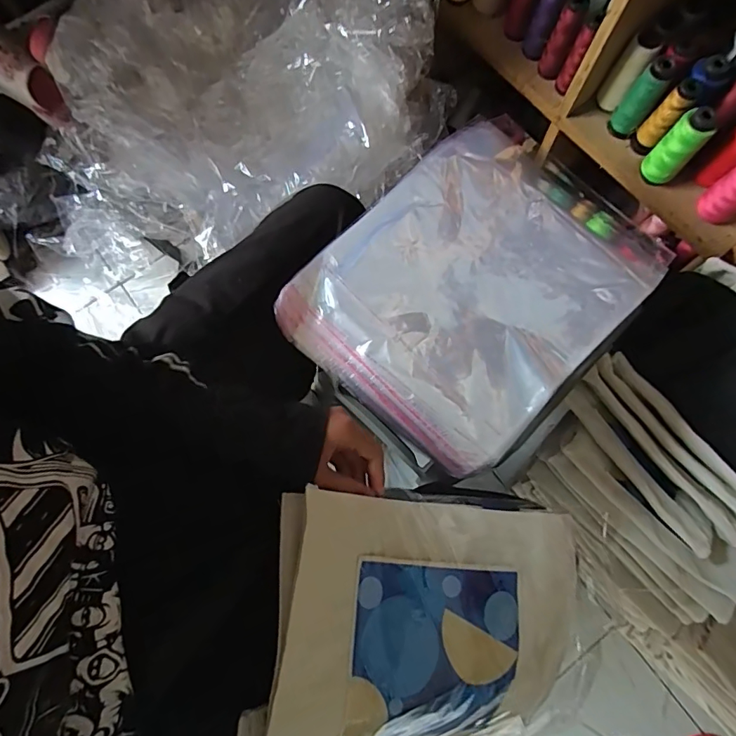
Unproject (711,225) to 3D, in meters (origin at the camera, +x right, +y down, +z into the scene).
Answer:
(0.511, -0.213, 0.681)

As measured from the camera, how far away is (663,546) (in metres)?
0.61

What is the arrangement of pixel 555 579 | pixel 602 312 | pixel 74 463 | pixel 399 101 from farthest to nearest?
pixel 399 101 → pixel 602 312 → pixel 555 579 → pixel 74 463

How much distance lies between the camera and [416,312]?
1.638ft

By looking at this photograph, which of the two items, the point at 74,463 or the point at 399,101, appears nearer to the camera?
the point at 74,463

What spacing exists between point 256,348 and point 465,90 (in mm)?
957

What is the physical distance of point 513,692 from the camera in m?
0.41

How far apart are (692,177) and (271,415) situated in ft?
2.38

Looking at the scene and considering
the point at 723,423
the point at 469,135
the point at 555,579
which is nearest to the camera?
the point at 555,579

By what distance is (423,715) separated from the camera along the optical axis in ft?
1.22

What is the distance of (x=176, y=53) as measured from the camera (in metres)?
0.76

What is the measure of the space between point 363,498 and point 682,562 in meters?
0.48

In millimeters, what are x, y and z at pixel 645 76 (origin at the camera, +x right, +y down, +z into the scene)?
(380, -401, 628)

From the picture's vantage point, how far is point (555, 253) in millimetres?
517

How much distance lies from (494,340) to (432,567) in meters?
0.23

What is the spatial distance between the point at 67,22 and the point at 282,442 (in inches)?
31.89

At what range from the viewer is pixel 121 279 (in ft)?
3.46

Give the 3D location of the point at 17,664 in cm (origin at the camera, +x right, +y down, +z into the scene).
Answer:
(-16.3, 13.8, 21.3)

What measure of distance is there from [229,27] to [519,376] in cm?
75.6

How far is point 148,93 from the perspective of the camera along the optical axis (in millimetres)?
688

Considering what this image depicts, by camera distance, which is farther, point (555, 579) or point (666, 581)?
point (666, 581)

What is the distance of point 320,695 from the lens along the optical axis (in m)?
0.34
